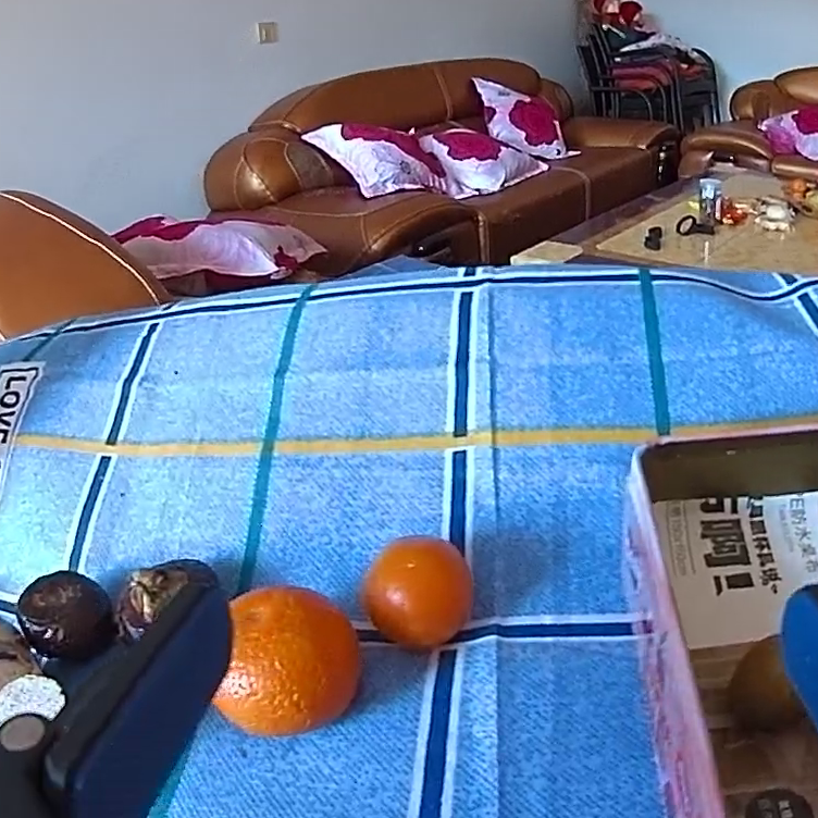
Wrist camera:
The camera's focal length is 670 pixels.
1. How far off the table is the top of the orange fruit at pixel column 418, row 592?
roughly 1.2 in
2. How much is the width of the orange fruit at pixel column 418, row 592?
roughly 1.4 in
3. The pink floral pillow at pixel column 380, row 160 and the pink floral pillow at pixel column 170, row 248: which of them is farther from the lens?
the pink floral pillow at pixel column 380, row 160
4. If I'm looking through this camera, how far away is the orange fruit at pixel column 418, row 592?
roughly 7.4 in
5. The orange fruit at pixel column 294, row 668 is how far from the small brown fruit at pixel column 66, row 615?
roughly 4.0 in
